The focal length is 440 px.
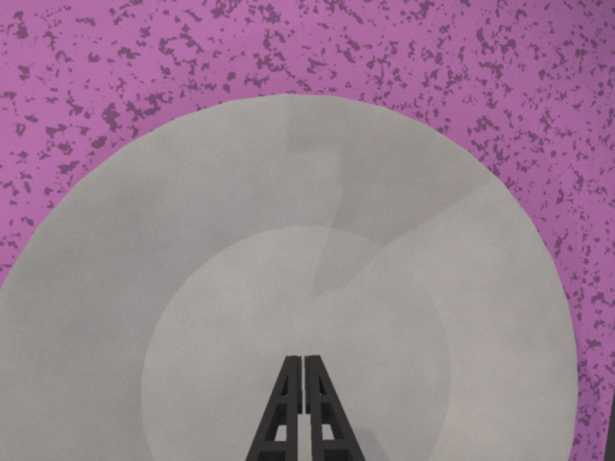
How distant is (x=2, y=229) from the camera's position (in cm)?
13.9

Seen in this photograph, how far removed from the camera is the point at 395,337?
0.161m

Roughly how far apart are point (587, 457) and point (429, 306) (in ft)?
0.323

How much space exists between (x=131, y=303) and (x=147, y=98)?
6.9 cm

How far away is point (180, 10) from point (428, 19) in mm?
94

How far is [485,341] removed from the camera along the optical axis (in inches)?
6.42

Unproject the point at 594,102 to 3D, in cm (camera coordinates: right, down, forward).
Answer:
(12.2, -5.5, 18.6)

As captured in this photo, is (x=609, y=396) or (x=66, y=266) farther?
(x=609, y=396)

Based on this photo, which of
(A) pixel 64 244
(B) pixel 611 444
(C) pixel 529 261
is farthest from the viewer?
(B) pixel 611 444

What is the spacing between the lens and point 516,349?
6.36 inches

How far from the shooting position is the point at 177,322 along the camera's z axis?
0.478 ft

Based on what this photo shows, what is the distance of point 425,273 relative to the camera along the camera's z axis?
0.163 m

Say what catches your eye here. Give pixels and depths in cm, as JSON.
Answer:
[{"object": "plate", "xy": [276, 270], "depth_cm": 15.3}]

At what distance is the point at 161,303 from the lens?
14.4 cm

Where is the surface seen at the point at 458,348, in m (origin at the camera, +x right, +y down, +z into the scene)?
(0.057, 0.044, 0.165)

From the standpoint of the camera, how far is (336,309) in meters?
0.157

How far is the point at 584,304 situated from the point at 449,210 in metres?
0.080

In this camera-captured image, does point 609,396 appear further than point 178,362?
Yes
